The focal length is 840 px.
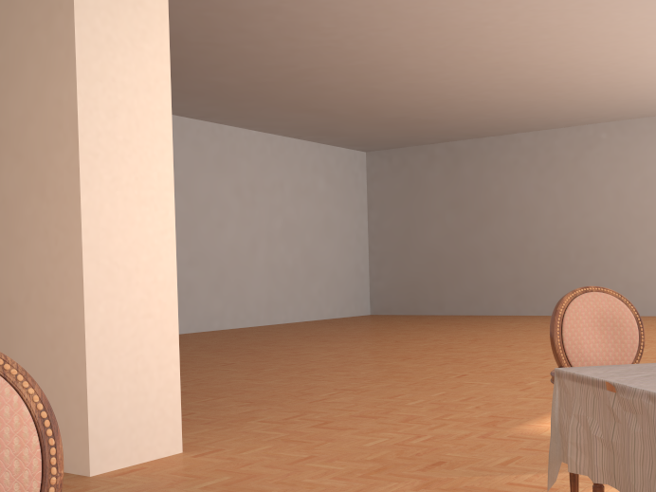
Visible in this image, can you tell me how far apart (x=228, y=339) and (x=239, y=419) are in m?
7.79

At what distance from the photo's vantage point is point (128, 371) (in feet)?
14.9

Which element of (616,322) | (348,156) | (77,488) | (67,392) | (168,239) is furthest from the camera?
(348,156)

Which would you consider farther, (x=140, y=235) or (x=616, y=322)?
(x=140, y=235)

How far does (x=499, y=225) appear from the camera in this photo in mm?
18718

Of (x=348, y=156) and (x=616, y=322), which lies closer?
(x=616, y=322)

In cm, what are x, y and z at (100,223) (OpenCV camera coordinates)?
(-119, -12, 444)

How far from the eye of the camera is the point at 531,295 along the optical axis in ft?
59.9

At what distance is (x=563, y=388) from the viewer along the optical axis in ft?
8.74

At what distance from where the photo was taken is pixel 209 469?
437cm

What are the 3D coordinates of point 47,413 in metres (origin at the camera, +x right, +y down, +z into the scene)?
(-0.42, 0.25, 1.25)

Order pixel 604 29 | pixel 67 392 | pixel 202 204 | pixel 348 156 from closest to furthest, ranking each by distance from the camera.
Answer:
pixel 67 392, pixel 604 29, pixel 202 204, pixel 348 156

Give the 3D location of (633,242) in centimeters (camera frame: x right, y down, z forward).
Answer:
(622, -8, 1699)

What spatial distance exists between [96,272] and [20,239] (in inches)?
21.9

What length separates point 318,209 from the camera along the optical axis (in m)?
19.1

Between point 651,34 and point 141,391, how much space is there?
8.93m

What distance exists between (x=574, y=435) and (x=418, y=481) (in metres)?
1.57

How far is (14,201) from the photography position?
15.3 ft

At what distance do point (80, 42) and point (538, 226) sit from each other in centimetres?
1498

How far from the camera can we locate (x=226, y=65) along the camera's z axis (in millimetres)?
12075

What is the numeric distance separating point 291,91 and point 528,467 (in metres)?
10.4

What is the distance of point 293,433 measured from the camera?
5307 mm

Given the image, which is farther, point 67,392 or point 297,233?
point 297,233
